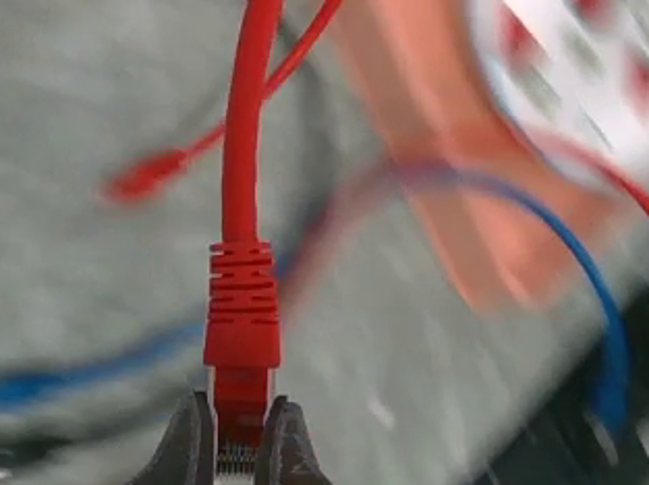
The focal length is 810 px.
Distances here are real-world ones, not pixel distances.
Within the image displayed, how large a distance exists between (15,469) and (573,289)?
13.59 inches

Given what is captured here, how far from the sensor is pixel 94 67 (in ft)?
1.139

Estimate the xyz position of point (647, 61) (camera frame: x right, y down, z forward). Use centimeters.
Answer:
(19.1, -10.6, 50.0)

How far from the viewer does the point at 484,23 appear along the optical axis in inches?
16.57

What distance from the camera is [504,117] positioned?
1.437 ft

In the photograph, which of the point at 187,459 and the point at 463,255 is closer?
the point at 187,459

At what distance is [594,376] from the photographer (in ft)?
1.704

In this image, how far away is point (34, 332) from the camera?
33.5 cm

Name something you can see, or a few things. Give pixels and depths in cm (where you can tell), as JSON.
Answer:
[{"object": "red cable", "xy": [254, 46]}, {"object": "red plug", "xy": [241, 316], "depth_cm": 13.7}]

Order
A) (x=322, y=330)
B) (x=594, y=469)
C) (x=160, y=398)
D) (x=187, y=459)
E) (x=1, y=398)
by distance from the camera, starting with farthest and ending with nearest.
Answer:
(x=594, y=469), (x=322, y=330), (x=160, y=398), (x=1, y=398), (x=187, y=459)

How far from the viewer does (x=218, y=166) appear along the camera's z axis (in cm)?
38.0

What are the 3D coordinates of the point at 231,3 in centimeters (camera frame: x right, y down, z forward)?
(-4.3, -10.9, 38.1)

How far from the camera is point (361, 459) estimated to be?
1.410 ft

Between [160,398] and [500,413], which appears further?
[500,413]

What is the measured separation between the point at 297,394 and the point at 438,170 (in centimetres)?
13.3

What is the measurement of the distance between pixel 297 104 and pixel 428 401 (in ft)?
0.587

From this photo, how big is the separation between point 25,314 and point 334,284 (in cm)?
15.5

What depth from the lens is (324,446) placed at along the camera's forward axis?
0.417m
